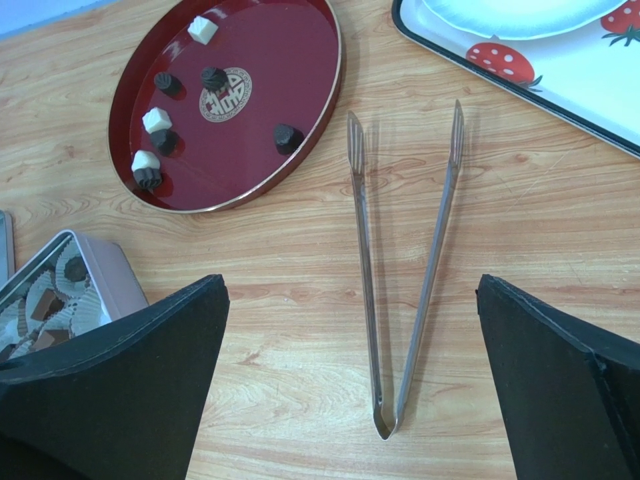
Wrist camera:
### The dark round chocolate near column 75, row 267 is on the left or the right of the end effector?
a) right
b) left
b

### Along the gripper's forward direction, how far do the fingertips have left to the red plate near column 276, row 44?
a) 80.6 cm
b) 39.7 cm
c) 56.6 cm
b

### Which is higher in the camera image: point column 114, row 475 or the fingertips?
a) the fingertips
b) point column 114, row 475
a

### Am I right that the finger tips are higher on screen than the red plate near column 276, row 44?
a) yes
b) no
b

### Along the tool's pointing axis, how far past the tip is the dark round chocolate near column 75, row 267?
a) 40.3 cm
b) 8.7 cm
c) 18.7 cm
c

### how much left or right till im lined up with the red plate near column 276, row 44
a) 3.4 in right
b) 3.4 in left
b

